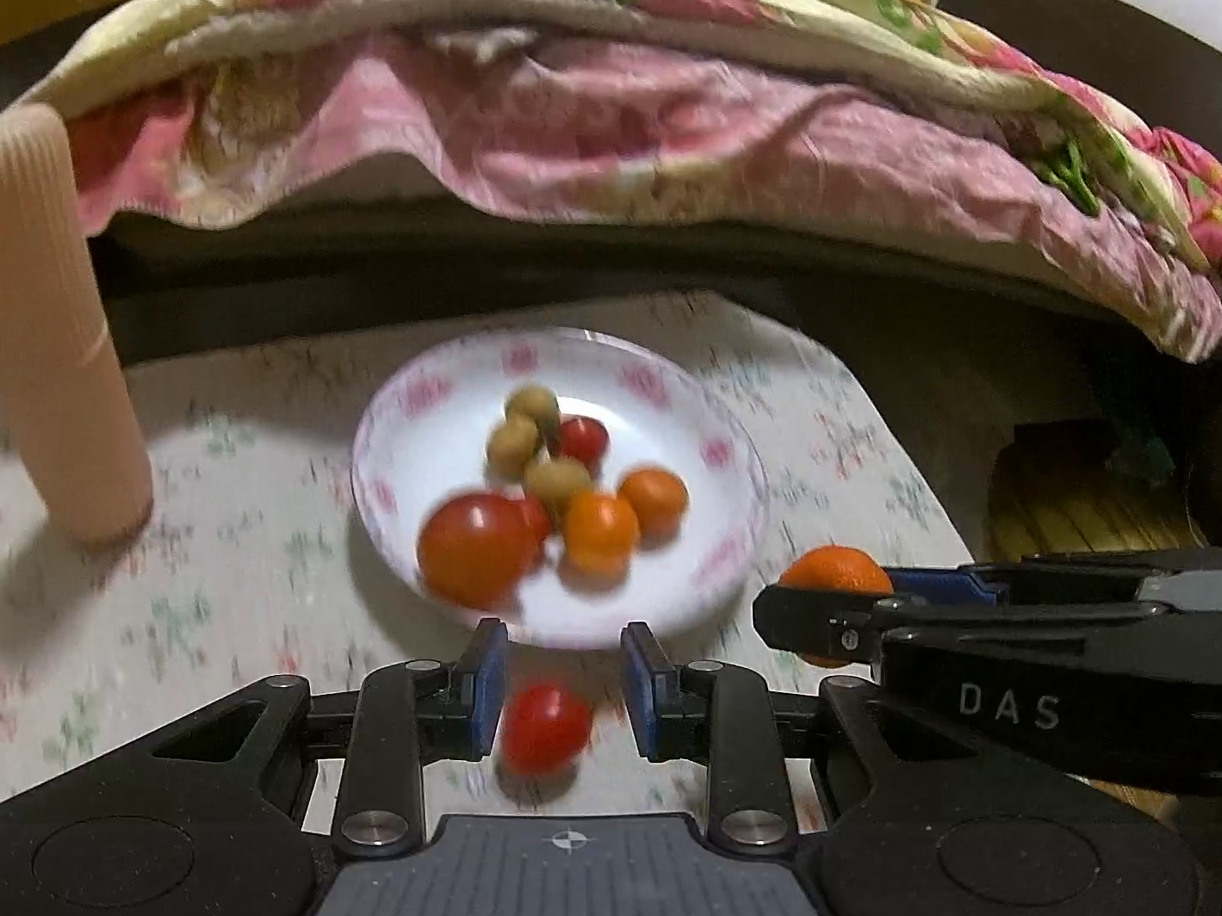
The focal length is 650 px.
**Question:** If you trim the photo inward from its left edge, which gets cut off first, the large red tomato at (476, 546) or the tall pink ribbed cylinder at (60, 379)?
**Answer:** the tall pink ribbed cylinder

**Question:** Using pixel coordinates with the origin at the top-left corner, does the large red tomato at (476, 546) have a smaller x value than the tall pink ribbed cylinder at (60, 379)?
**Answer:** no

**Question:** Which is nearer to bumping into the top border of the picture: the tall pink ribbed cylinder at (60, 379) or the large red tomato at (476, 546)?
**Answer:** the tall pink ribbed cylinder

